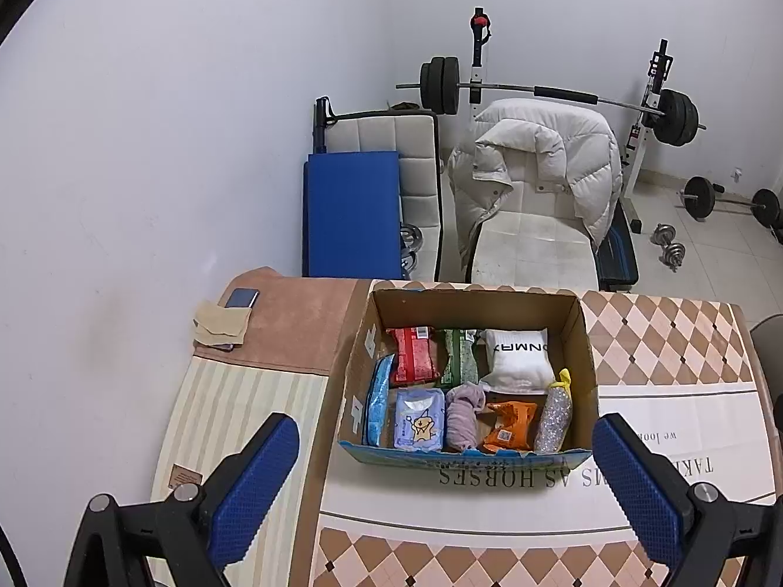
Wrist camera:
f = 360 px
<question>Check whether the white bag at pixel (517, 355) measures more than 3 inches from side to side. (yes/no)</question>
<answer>yes</answer>
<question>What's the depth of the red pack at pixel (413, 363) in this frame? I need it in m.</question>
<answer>0.554 meters</answer>
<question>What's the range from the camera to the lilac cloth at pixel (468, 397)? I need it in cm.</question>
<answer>50.5 centimeters</answer>
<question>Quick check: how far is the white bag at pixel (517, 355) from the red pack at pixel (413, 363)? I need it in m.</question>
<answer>0.162 meters</answer>
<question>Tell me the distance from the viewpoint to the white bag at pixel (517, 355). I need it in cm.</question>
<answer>52.8 centimeters</answer>
